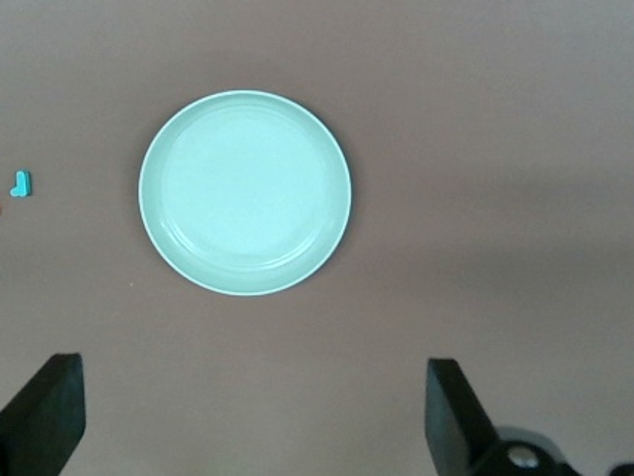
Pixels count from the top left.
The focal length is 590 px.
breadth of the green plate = 20.0 centimetres
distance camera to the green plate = 56.8 centimetres
